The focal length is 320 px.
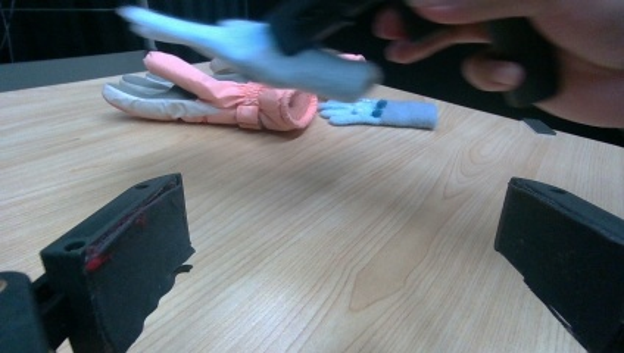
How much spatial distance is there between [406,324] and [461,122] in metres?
0.302

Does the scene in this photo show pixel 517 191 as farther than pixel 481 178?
No

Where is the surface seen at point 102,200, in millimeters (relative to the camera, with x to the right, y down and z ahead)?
(-140, 16, 211)

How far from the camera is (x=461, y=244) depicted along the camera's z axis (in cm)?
19.5

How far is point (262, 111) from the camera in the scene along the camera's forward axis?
29.9cm

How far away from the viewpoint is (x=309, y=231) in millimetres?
198

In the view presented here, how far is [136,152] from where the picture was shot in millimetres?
271

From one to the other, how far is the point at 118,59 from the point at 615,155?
6.060ft

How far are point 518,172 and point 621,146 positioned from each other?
0.193 metres

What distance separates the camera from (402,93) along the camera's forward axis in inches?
18.59

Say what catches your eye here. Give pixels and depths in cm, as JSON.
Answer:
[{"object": "held blue glove", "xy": [273, 50], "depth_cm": 17.4}]

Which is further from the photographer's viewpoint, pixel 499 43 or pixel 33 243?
pixel 33 243

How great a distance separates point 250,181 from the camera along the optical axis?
24.2cm

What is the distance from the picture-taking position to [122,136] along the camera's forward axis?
0.295 meters

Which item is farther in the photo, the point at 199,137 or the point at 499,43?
the point at 199,137

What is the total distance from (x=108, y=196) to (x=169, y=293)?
10.3cm

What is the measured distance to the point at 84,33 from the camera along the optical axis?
146.4cm

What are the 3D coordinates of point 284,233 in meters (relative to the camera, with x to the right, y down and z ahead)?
(-0.017, 0.034, 0.195)
